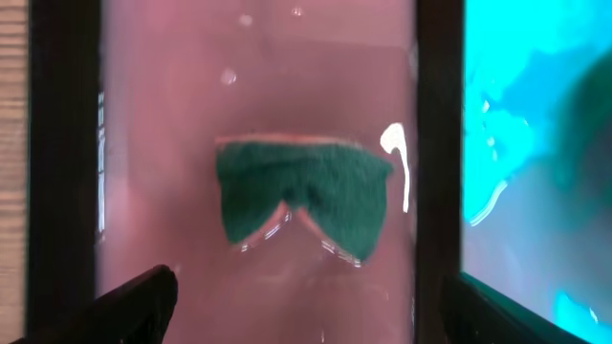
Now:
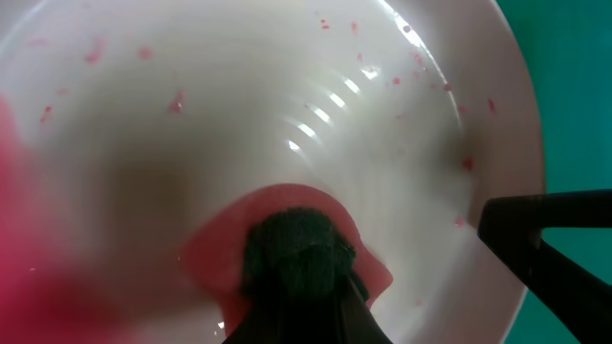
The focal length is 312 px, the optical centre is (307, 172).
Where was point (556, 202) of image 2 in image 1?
moved
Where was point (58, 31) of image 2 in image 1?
out of view
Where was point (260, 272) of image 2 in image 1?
moved
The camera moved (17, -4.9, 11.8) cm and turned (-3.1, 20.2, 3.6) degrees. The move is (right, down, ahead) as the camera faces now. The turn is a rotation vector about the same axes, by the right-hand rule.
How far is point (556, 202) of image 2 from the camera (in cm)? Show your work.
Match in image 1: it moved, so can't triangulate
Depth by eye ≈ 9.2 cm
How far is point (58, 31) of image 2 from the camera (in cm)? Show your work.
Match in image 1: out of view, so can't triangulate
Depth by eye ≈ 8.7 cm
